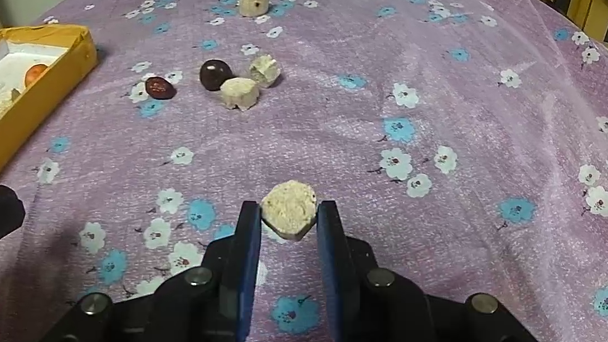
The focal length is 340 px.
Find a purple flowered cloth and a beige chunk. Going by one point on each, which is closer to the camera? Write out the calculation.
Purple flowered cloth: at (495, 154), depth ≈ 19.7 cm
Beige chunk: at (291, 205), depth ≈ 11.7 cm
Depths: 11.7 < 19.7
Answer: beige chunk
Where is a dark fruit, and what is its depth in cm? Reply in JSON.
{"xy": [213, 71], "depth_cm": 26.8}
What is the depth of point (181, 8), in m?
0.420
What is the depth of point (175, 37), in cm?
35.6
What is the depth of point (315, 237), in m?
0.175
